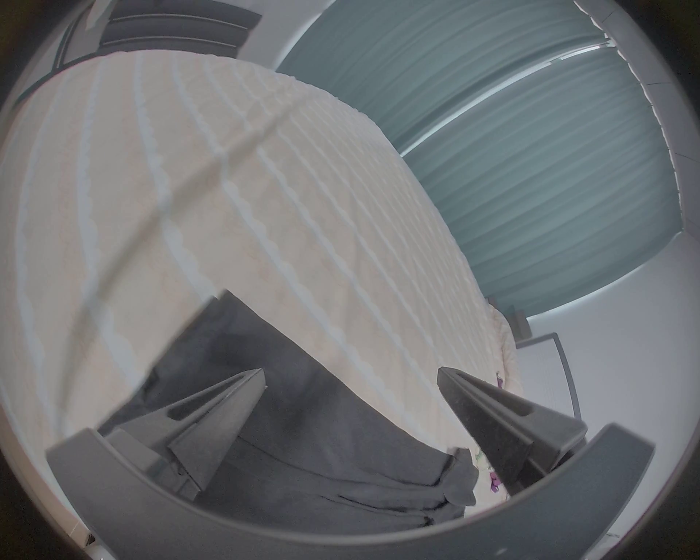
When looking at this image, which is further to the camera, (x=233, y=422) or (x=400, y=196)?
(x=400, y=196)

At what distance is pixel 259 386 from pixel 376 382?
0.549ft

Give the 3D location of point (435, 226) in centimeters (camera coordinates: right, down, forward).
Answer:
(39.4, -24.3, 80.1)

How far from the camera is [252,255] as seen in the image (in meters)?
0.169

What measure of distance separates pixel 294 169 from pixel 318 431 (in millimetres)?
333

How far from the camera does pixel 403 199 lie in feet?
1.949

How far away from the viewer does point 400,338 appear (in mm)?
285

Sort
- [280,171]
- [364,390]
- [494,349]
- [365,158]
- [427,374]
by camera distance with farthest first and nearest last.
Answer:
[494,349] > [365,158] > [427,374] > [280,171] > [364,390]

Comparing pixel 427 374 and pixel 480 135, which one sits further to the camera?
pixel 480 135

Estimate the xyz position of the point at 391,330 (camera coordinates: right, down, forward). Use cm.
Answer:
(6.4, 7.7, 27.8)

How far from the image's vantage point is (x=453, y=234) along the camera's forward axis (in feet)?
4.586

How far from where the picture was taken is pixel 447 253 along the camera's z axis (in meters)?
0.768

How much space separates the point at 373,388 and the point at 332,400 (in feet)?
0.230

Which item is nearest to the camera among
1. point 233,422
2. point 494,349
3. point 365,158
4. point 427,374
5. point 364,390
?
point 233,422

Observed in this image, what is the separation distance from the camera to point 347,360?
201mm

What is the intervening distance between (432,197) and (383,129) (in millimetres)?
663

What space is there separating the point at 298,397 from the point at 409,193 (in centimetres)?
77.3

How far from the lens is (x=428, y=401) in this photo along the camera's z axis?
278mm

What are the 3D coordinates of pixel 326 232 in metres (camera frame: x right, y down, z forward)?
(-0.032, -0.066, 0.258)

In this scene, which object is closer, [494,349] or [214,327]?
[214,327]

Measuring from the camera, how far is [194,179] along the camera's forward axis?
0.445 ft

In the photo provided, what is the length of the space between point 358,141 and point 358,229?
450 millimetres

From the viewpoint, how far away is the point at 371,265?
0.305 m
